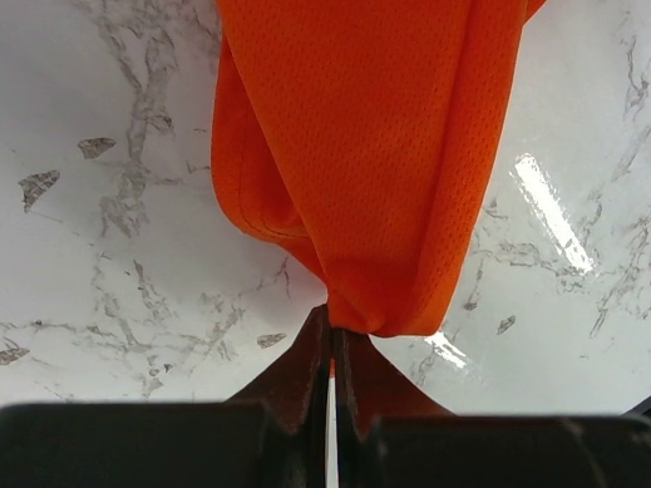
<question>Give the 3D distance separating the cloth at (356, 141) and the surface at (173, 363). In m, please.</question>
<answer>~0.118 metres</answer>
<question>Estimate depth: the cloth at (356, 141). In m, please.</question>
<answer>~0.103 metres</answer>
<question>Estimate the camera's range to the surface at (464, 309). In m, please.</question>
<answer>~0.202 metres</answer>
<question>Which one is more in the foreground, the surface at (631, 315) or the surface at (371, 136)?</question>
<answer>the surface at (371, 136)</answer>
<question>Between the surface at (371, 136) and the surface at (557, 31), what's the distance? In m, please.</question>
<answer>~0.086 metres</answer>
